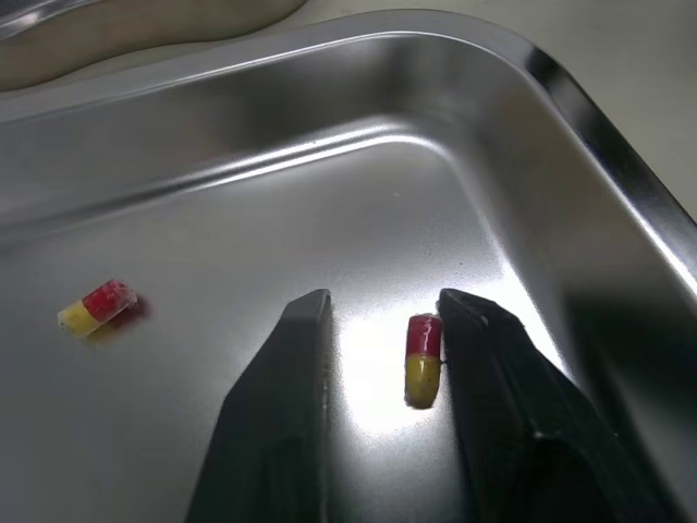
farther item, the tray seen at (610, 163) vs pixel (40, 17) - Pixel (40, 17)
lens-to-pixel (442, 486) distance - 3.5 inches
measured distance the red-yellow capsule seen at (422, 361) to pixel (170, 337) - 2.5 inches
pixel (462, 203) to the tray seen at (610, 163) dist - 1.5 inches
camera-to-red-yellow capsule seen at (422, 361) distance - 3.7 inches
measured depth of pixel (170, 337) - 4.3 inches
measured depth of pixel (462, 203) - 4.7 inches
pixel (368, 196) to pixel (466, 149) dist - 1.2 inches
